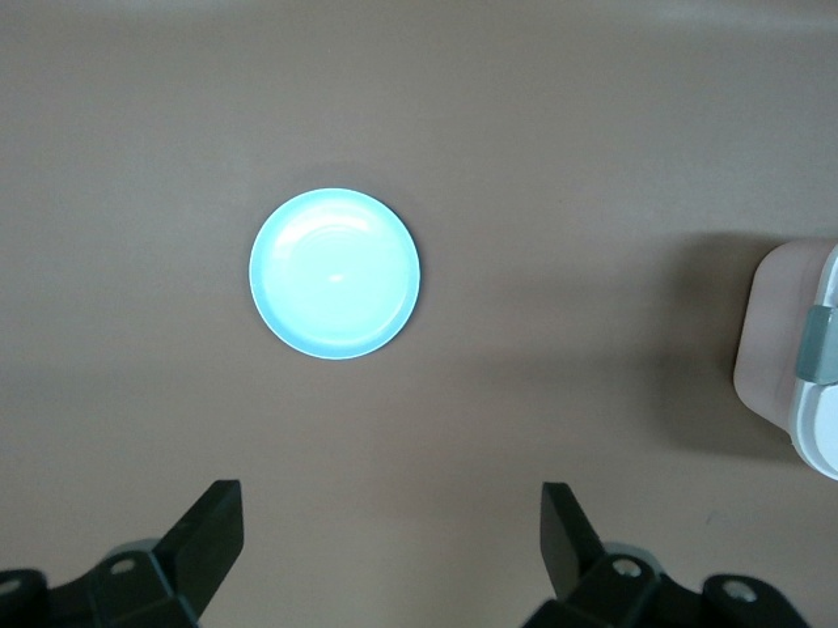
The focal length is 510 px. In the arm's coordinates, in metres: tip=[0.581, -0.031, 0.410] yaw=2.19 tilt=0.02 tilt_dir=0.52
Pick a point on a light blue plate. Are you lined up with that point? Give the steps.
Light blue plate: at (333, 258)
Where the gripper would land: (415, 335)
Gap right in the image: about -0.089 m
Gap up in the image: about 0.089 m
Image right, in the arm's axes = (cos(yaw), sin(yaw)) = (cos(2.19), sin(2.19)) = (-0.580, 0.814)
Image up, in the arm's axes = (-sin(yaw), cos(yaw)) = (-0.814, -0.580)
Move = gap right * image right + gap up * image up = -0.089 * (-0.580, 0.814) + 0.089 * (-0.814, -0.580) = (-0.021, -0.124) m
New position = tip + move = (0.581, -0.031) + (-0.021, -0.124) = (0.560, -0.155) m
Length of the move = sqrt((-0.021)^2 + (-0.124)^2) = 0.126 m
Lined up (within 0.02 m)? 0.126 >= 0.02, so no
